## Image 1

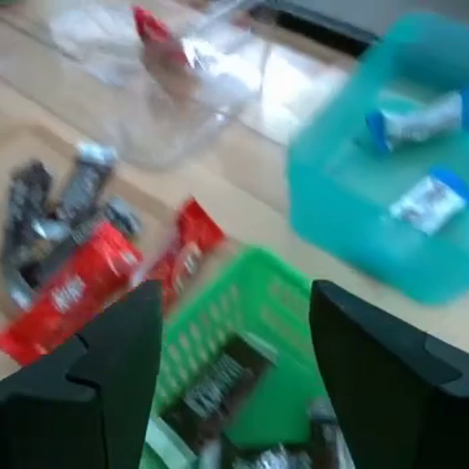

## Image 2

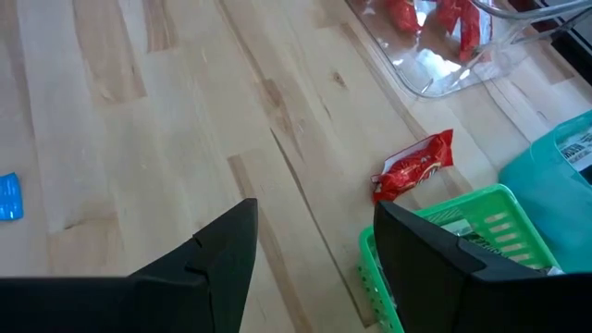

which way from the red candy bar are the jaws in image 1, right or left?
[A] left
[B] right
B
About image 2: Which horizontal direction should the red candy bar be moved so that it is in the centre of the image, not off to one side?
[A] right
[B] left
B
